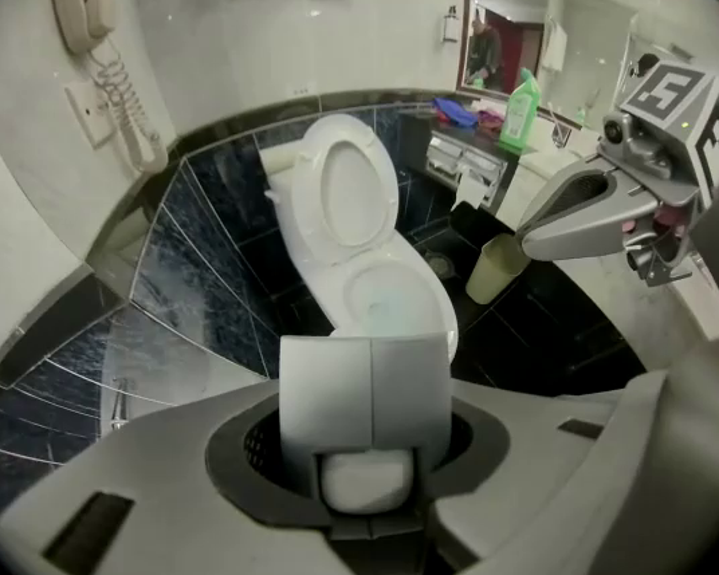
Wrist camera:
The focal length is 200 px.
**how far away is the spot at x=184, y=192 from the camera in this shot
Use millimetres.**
375

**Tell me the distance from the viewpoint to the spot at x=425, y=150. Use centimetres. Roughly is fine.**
68

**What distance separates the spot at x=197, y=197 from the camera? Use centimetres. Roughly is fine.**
47

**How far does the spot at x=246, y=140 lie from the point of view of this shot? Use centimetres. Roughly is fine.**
49

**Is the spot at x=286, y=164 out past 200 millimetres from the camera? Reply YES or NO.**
YES.

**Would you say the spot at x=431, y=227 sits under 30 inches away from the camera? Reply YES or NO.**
NO.

